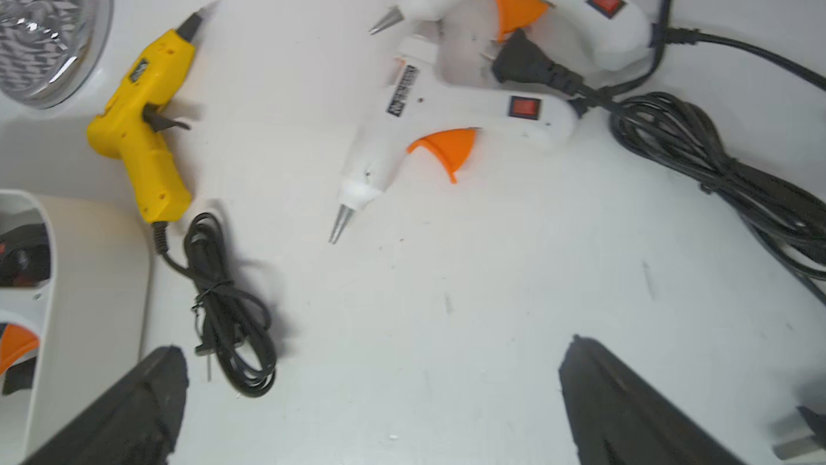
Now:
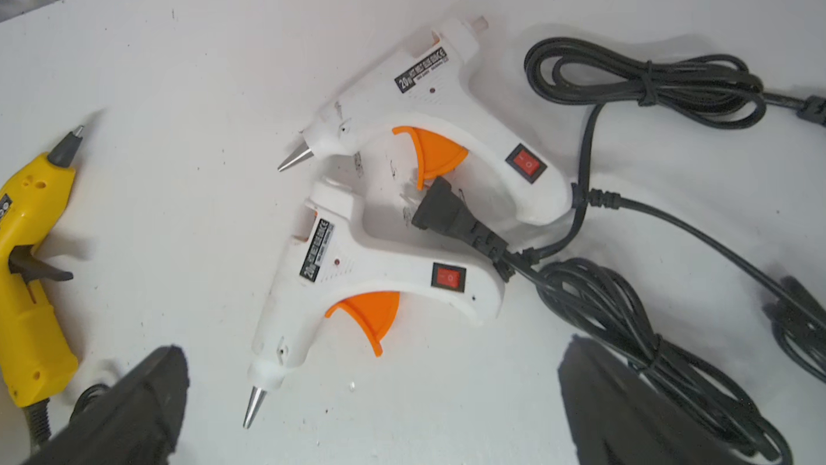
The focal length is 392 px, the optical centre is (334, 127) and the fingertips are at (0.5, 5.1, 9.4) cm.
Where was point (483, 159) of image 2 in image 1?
[563, 7]
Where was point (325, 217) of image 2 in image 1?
[412, 63]
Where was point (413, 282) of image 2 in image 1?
[491, 115]
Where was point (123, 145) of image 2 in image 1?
[235, 29]
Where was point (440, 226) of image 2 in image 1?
[518, 69]
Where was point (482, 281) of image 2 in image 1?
[557, 109]
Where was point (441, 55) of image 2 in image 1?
out of view
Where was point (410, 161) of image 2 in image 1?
[491, 23]
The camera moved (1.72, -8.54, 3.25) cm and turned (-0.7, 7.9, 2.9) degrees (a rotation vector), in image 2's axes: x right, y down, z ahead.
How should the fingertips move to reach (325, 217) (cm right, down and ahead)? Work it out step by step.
Same point in image 1: (412, 63)
Lens distortion: small
Corrected for the turn = (412, 63) rotated by (0.7, -7.9, -2.9) degrees = (354, 57)
Disparity in y = 57 − 217 = -160 px
Pixels from centre = 57 − 127 = -70 px
Depth = (focal length × move down − pixels from centre × move ahead) ÷ disparity = (392 × (-8.54) − (-70) × 3.25) ÷ (-160) = (-3347.68 − (-227.5)) ÷ (-160) = -3120.18 ÷ (-160) = 19.5 cm
Right of the camera ≈ -0.4 cm
Down from the camera ≈ 4.1 cm
Offset = (right, down, depth) − fingertips = (-0.4, 4.1, 19.5) − (0.5, 5.1, 9.4) = (-0.9, -1.0, 10.1) cm
Would the fingertips close on that exact spot? no
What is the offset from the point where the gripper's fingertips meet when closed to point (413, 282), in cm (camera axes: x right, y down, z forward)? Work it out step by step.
Same point in image 1: (491, 115)
Lens distortion: small
Corrected for the turn = (491, 115) rotated by (0.7, -7.9, -2.9) degrees = (430, 105)
Disparity in y = 105 − 282 = -177 px
Pixels from centre = 105 − 127 = -22 px
Depth = (focal length × move down − pixels from centre × move ahead) ÷ disparity = (392 × (-8.54) − (-22) × 3.25) ÷ (-177) = (-3347.68 − (-71.5)) ÷ (-177) = -3276.18 ÷ (-177) = 18.5 cm
Right of the camera ≈ 3.7 cm
Down from the camera ≈ 6.8 cm
Offset = (right, down, depth) − fingertips = (3.7, 6.8, 18.5) − (0.5, 5.1, 9.4) = (3.2, 1.7, 9.1) cm
Would the fingertips close on that exact spot? no
